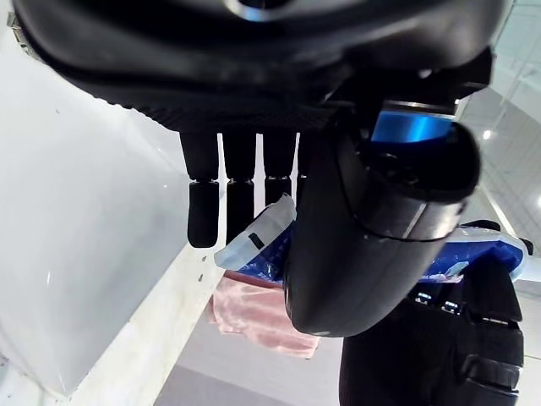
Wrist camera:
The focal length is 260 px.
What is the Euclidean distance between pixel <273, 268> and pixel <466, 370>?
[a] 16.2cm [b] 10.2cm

a

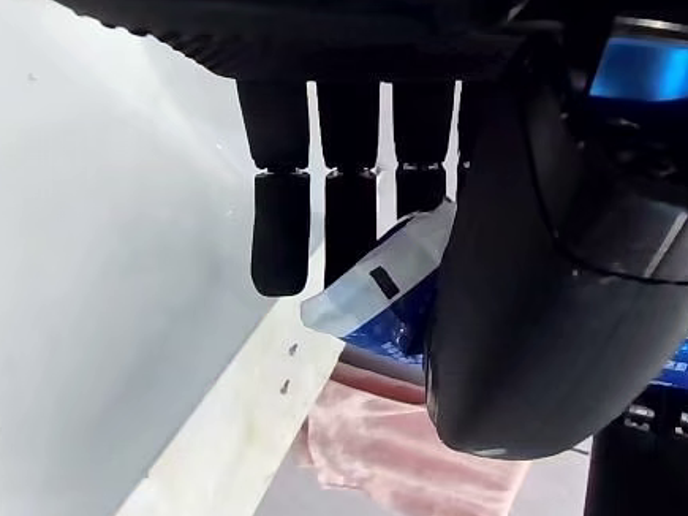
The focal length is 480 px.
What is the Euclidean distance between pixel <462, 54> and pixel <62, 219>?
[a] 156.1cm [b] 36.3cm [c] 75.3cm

b

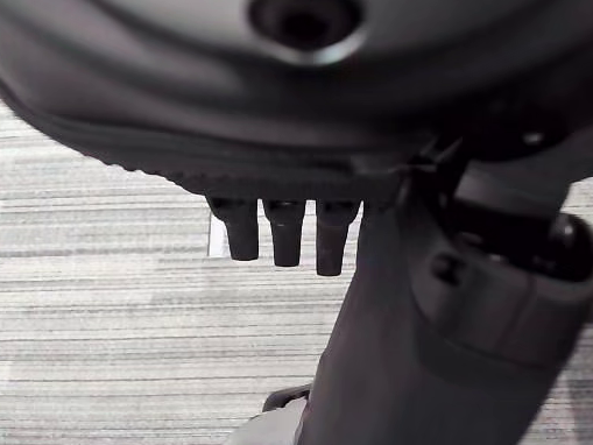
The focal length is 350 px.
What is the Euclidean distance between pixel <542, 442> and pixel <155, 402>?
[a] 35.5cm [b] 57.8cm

b

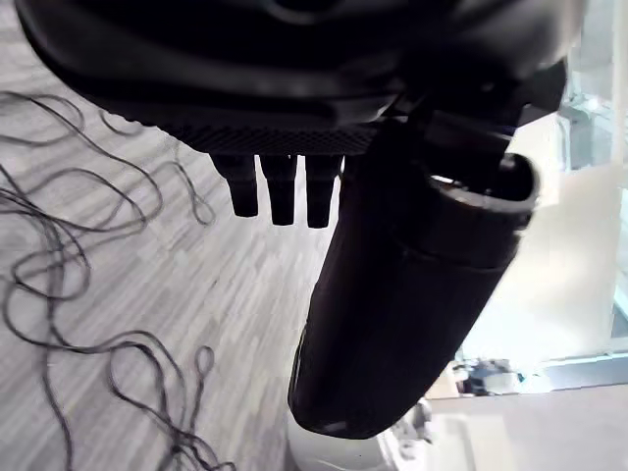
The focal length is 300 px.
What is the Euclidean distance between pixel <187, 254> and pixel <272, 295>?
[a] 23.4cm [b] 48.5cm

b

